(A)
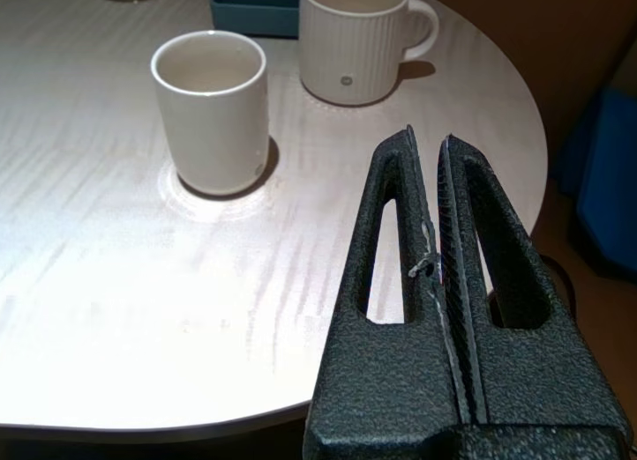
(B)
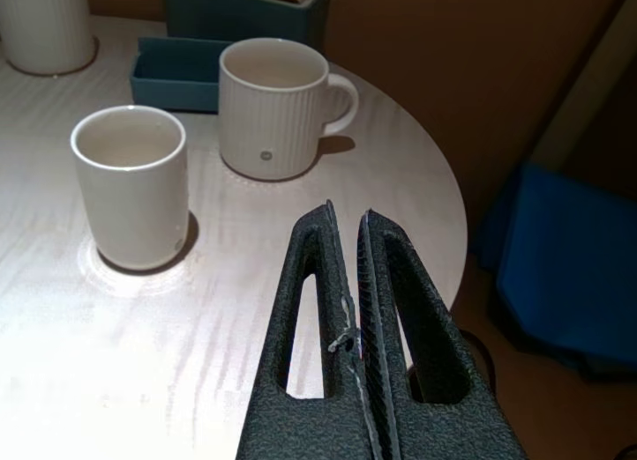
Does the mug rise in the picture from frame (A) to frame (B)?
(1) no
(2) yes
(1) no

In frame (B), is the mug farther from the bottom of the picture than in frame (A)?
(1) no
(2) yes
(1) no

